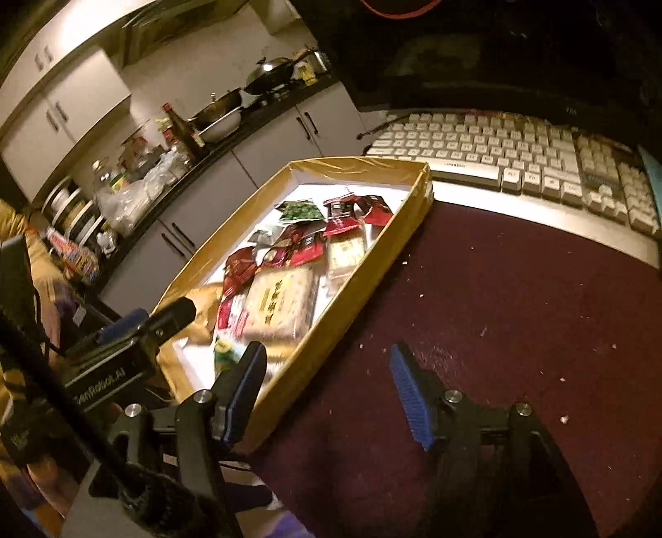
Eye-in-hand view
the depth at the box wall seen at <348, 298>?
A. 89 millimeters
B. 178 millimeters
B
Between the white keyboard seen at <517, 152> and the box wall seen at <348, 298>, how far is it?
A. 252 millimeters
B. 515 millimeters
A
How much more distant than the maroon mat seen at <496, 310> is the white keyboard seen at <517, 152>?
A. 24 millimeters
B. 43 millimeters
B
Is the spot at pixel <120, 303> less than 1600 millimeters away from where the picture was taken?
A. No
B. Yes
B
